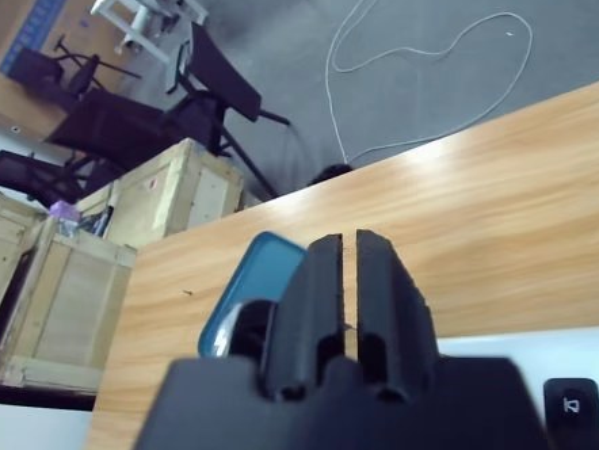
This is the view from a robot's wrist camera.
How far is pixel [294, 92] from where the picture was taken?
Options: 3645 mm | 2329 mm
2329 mm
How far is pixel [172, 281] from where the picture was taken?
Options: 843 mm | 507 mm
843 mm
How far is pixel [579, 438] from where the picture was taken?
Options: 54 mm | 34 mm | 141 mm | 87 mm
141 mm
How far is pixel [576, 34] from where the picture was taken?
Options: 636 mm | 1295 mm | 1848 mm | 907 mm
1295 mm
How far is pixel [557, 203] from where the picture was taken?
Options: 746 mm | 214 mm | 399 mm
399 mm
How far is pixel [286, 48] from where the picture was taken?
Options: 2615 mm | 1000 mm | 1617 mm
2615 mm
